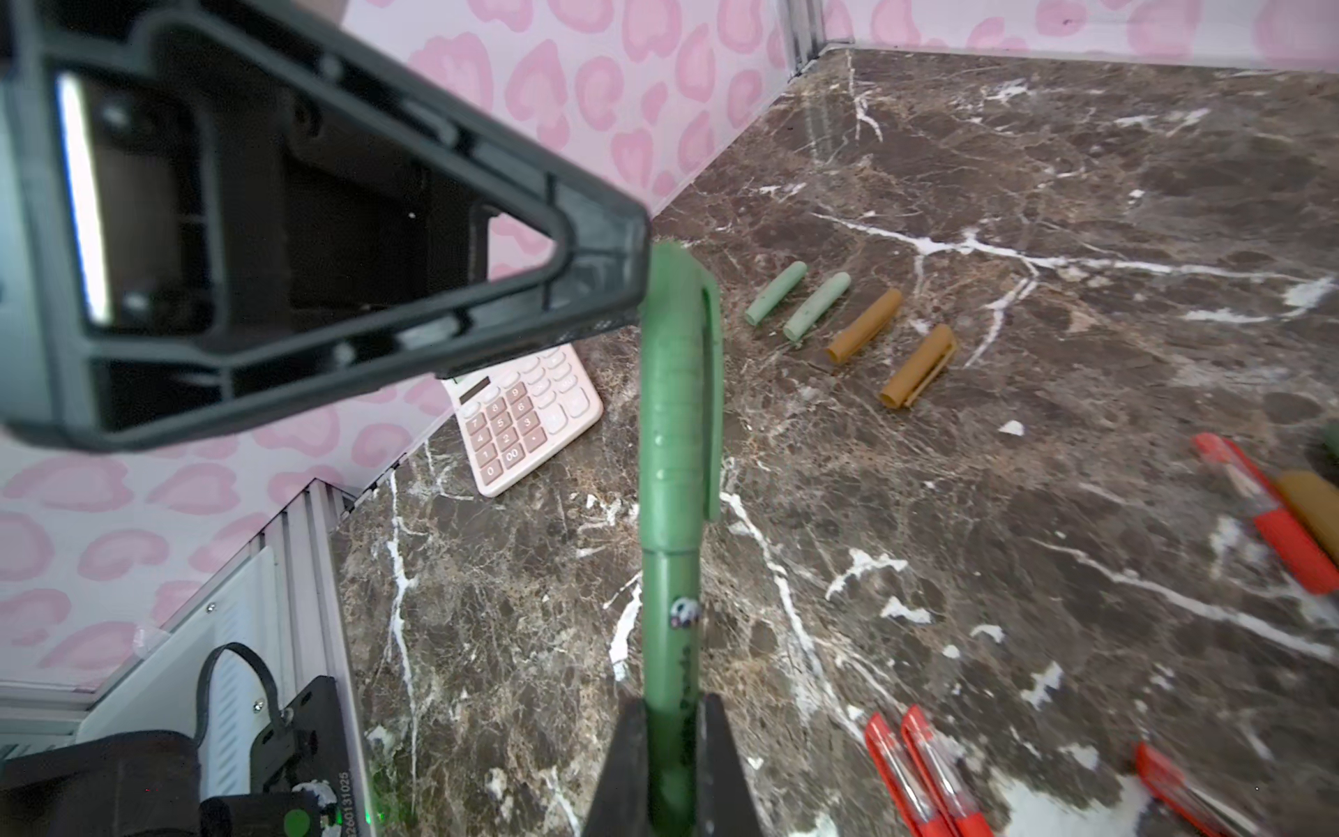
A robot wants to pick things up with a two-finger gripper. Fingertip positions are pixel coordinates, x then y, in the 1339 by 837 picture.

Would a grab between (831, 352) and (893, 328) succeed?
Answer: No

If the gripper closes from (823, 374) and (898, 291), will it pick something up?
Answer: Yes

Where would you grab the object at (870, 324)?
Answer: [[826, 377], [910, 296]]

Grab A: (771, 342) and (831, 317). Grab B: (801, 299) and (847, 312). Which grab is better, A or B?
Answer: B

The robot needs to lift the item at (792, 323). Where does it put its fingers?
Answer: [[778, 356], [850, 265]]

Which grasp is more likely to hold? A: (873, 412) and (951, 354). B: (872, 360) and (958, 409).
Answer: B

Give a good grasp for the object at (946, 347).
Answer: [[870, 421], [967, 322]]

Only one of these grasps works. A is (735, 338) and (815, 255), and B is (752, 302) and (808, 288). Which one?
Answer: A

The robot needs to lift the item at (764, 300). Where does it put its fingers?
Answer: [[761, 285], [796, 310]]

